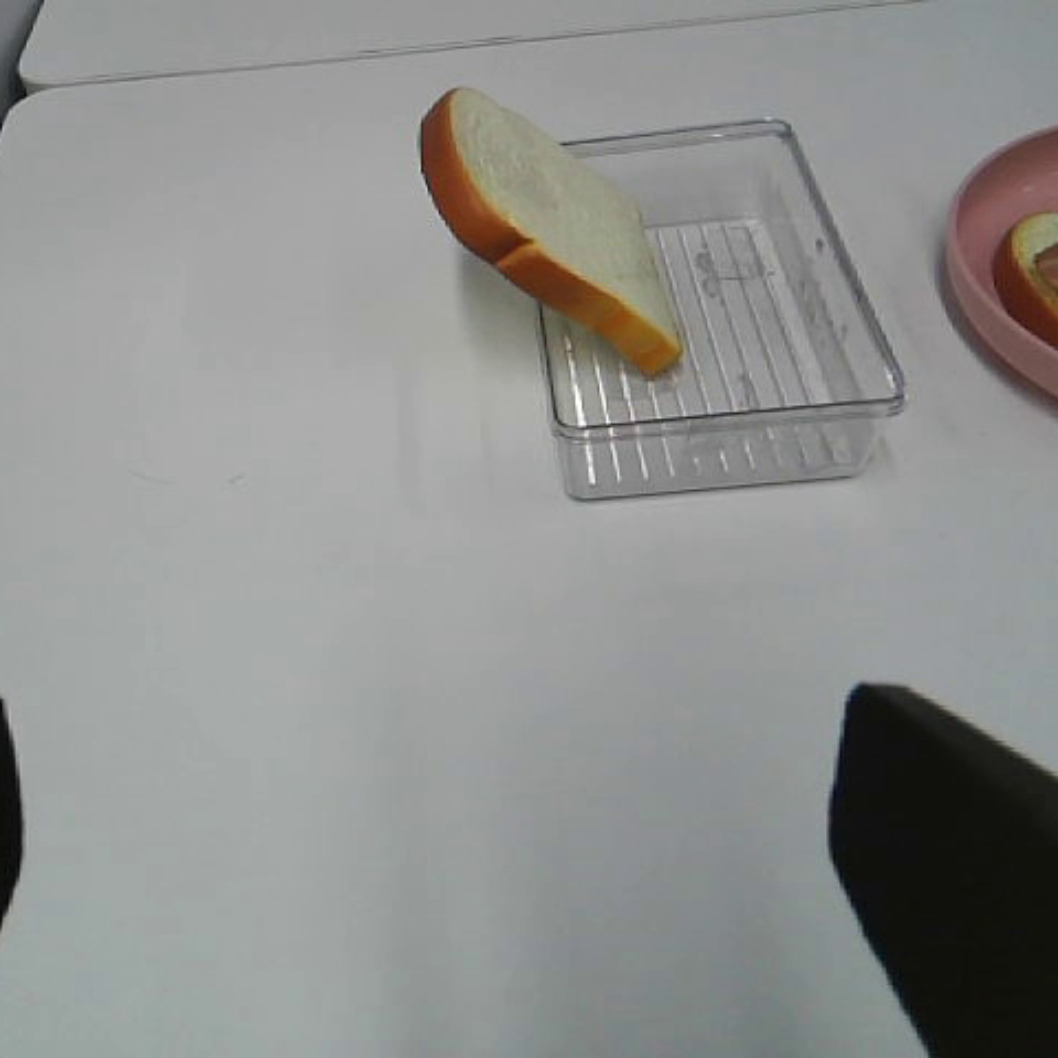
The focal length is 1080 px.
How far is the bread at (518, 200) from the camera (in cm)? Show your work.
Real size ≈ 13.8 cm
Edges: (421, 128), (673, 315)
Size in the image = √((673 - 421)² + (315 - 128)²) = 314 px
Distance from the camera = focal length · real size / size in the image = 1080 · 13.8 / 314 = 47.5 cm
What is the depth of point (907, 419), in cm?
46.1
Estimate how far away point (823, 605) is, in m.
0.406
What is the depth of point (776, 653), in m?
0.395
